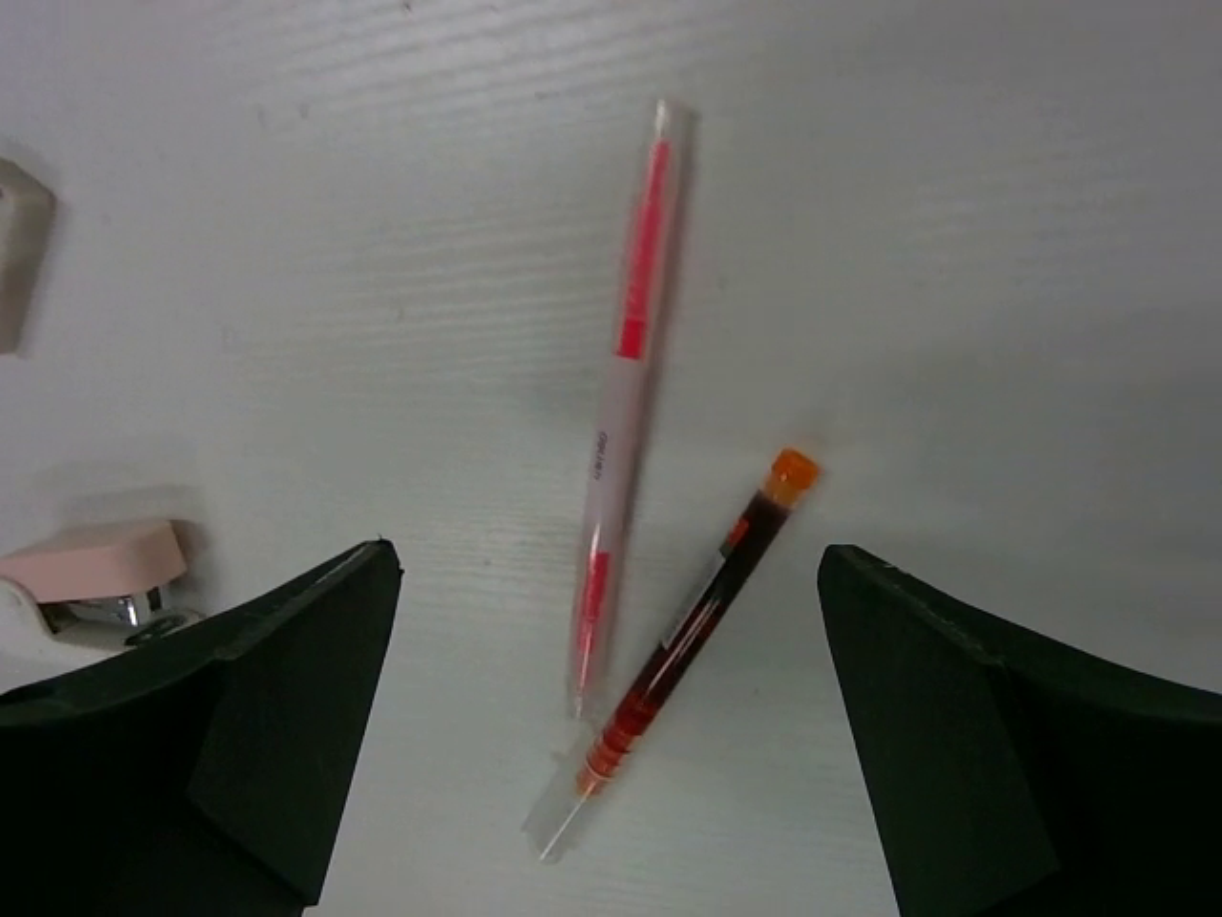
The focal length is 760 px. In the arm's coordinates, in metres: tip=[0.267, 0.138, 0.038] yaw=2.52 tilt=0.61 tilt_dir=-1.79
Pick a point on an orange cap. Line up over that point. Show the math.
Orange cap: pixel (791, 474)
Spot straight below the gripper: (647, 496)
Offset right in the picture ≈ 0.034 m
Offset up in the picture ≈ 0.009 m
Picture right, in the arm's axes = (cos(yaw), sin(yaw)) = (cos(2.52), sin(2.52)) = (-0.813, 0.582)
Picture up, in the arm's axes = (-sin(yaw), cos(yaw)) = (-0.582, -0.813)
Move = offset right × picture right + offset up × picture up = 0.034 × (-0.813, 0.582) + 0.009 × (-0.582, -0.813) = (-0.033, 0.012) m
Goal = tip + move = (0.267, 0.138) + (-0.033, 0.012) = (0.234, 0.150) m
Length of the move = √((-0.033)² + 0.012²) = 0.035 m
Already lined up (within 0.02 m)? 0.035 ≥ 0.02, so no
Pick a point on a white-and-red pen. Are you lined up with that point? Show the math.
White-and-red pen: pixel (627, 392)
Spot straight below the gripper: (647, 496)
Offset right in the picture ≈ -0.004 m
Offset up in the picture ≈ 0.025 m
Picture right, in the arm's axes = (cos(yaw), sin(yaw)) = (cos(2.52), sin(2.52)) = (-0.813, 0.582)
Picture up, in the arm's axes = (-sin(yaw), cos(yaw)) = (-0.582, -0.813)
Move = offset right × picture right + offset up × picture up = -0.004 × (-0.813, 0.582) + 0.025 × (-0.582, -0.813) = (-0.011, -0.023) m
Goal = tip + move = (0.267, 0.138) + (-0.011, -0.023) = (0.256, 0.115) m
Length of the move = √((-0.011)² + (-0.023)²) = 0.025 m
Lined up (within 0.02 m)? 0.025 ≥ 0.02, so no
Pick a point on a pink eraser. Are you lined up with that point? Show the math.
Pink eraser: pixel (96, 560)
Spot straight below the gripper: (647, 496)
Offset right in the picture ≈ -0.154 m
Offset up in the picture ≈ -0.025 m
Picture right, in the arm's axes = (cos(yaw), sin(yaw)) = (cos(2.52), sin(2.52)) = (-0.813, 0.582)
Picture up, in the arm's axes = (-sin(yaw), cos(yaw)) = (-0.582, -0.813)
Move = offset right × picture right + offset up × picture up = -0.154 × (-0.813, 0.582) + (-0.025) × (-0.582, -0.813) = (0.140, -0.069) m
Goal = tip + move = (0.267, 0.138) + (0.140, -0.069) = (0.407, 0.069) m
Length of the move = √(0.140² + (-0.069)²) = 0.156 m
Lined up (within 0.02 m)? 0.156 ≥ 0.02, so no
